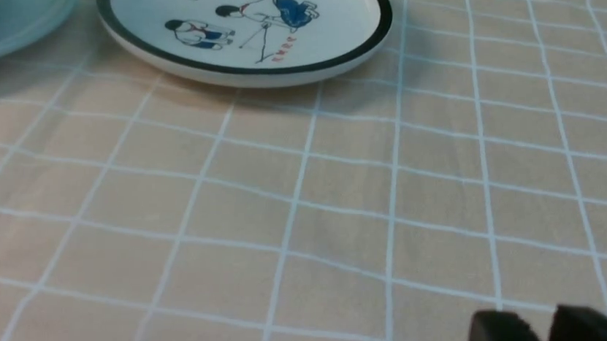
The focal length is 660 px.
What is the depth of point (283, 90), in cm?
40.4
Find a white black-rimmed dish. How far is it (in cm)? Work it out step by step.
Location: (242, 13)
Edges: (97, 0), (390, 27)
Apparent span = √((390 - 97)² + (27 - 0)²) = 294 px
Real span ≈ 18.9 cm
Depth = focal length × real span / apparent span = 660 × 18.9 / 294 = 42.4 cm
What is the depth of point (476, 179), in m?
0.359
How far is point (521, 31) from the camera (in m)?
0.490
